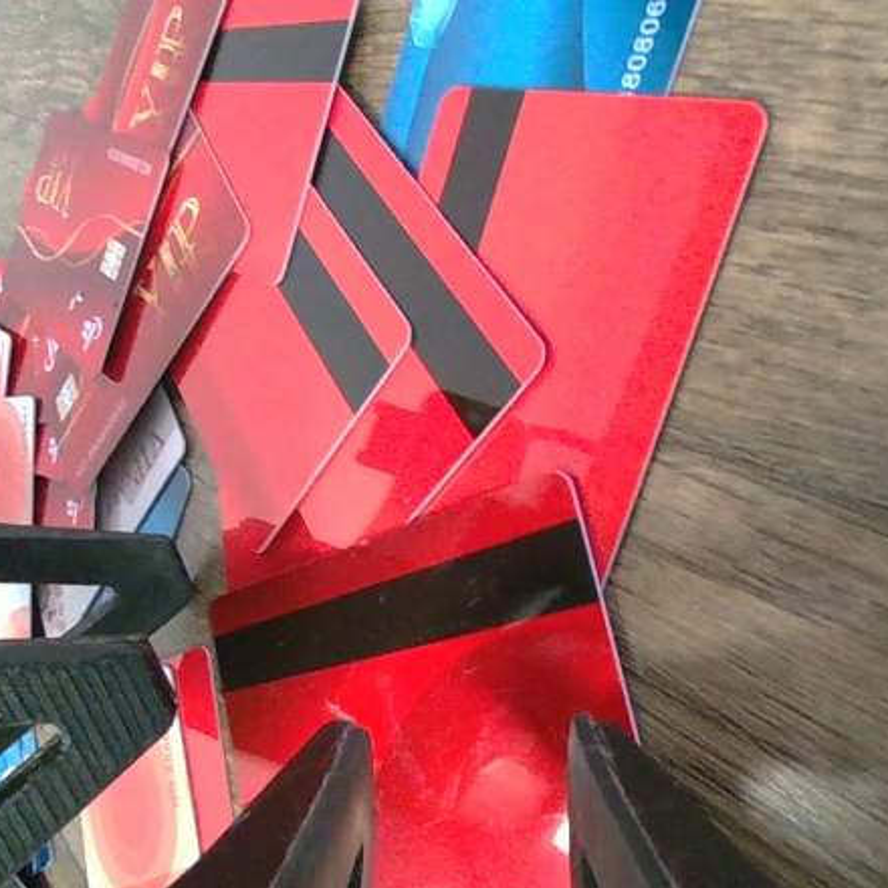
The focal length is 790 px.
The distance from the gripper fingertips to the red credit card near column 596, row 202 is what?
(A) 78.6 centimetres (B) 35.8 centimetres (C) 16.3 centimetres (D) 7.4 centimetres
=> D
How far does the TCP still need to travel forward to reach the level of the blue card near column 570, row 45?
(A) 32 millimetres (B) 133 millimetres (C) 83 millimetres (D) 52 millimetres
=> D
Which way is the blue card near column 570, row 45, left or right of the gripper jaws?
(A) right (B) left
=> A
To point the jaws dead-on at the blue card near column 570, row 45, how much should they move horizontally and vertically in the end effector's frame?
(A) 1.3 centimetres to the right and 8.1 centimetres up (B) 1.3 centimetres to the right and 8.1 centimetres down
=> A
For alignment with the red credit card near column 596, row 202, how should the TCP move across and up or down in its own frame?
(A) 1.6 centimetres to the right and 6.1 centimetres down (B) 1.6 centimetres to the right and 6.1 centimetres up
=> B
